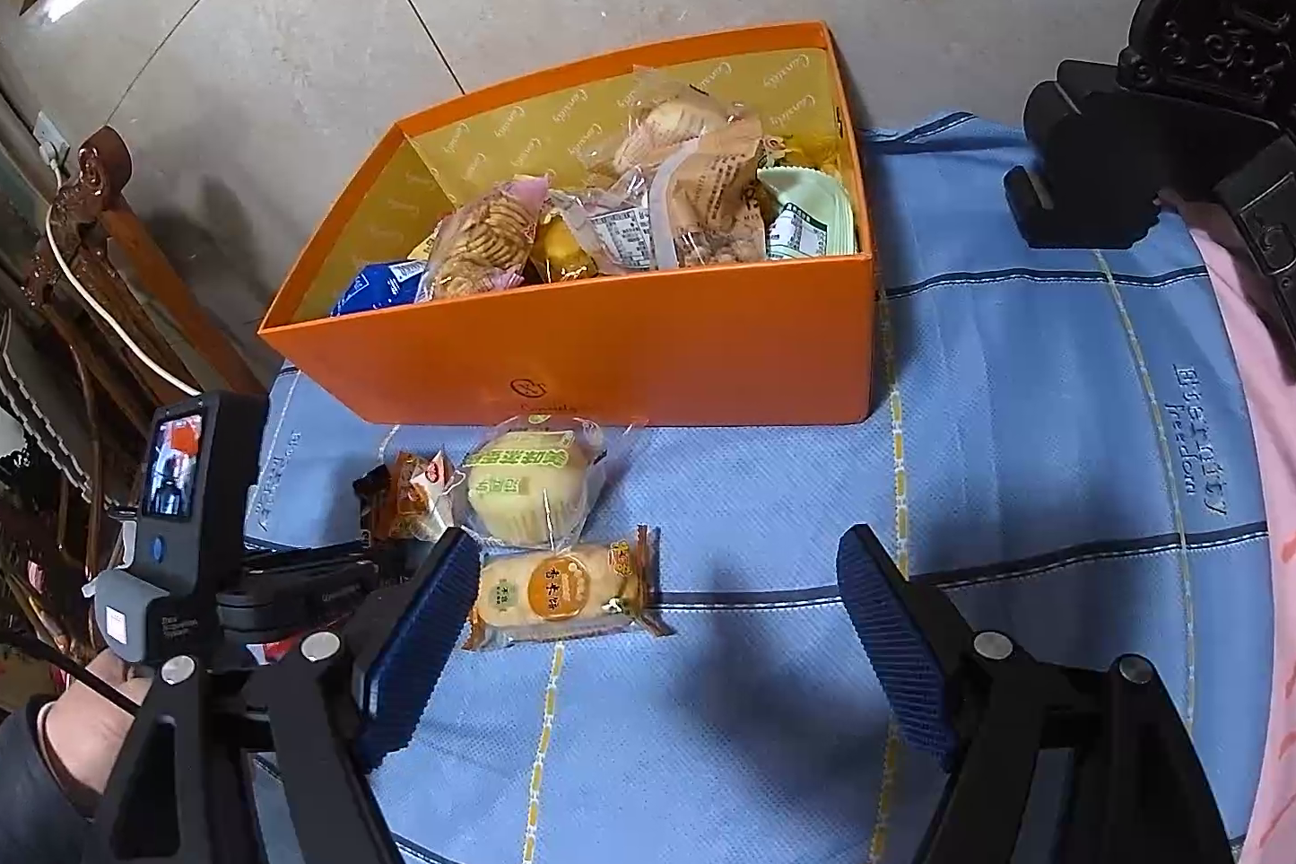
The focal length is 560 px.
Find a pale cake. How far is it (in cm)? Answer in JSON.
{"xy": [526, 489], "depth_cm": 23.6}
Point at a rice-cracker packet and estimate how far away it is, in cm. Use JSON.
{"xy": [565, 589], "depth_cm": 23.4}
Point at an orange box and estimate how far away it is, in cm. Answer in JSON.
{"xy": [613, 348], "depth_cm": 22.7}
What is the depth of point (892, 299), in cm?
28.3
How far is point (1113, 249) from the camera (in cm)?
25.5
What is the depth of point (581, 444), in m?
0.25
